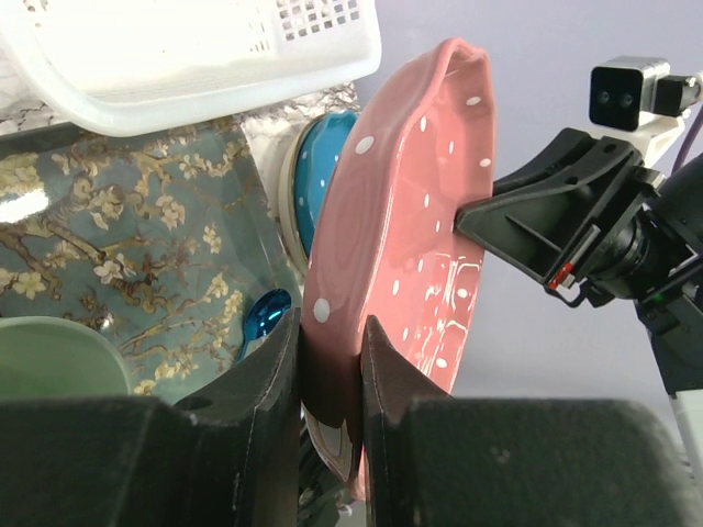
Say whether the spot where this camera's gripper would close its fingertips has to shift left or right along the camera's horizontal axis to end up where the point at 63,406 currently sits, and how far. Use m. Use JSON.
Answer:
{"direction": "left", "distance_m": 0.017}

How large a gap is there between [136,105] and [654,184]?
0.292m

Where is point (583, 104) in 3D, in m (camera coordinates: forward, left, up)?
(0.527, -0.283, 0.203)

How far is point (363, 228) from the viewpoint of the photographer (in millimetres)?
108

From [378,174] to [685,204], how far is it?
29.2 centimetres

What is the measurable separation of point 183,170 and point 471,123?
0.228 m

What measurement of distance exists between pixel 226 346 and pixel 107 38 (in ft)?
0.803

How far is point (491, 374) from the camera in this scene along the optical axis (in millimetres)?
761

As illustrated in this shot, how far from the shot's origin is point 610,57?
495 millimetres

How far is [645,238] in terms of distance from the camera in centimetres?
30.4

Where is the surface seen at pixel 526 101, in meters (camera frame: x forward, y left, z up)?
(0.552, -0.222, 0.216)

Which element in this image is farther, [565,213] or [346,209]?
[565,213]

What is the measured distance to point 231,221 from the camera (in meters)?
0.381

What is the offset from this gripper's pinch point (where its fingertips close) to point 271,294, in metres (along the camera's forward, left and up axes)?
(0.242, 0.069, -0.005)

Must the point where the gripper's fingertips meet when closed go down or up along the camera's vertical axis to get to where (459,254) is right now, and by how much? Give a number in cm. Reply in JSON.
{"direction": "up", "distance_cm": 2.8}

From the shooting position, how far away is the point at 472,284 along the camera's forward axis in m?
0.276

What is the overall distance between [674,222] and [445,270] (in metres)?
0.179

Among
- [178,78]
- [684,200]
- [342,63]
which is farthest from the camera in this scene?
[342,63]

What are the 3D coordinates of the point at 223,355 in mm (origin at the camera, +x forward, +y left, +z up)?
(367, 112, -74)

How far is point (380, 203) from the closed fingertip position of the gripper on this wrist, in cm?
5.7

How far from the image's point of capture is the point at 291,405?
7.3 cm

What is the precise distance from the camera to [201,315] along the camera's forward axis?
348mm

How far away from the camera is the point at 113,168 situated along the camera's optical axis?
11.33 inches

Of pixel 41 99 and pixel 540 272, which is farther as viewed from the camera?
pixel 540 272

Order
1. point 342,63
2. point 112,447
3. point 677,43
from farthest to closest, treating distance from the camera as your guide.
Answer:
point 677,43
point 342,63
point 112,447

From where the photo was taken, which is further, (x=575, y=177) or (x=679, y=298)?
(x=679, y=298)

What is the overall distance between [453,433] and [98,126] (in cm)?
20.3
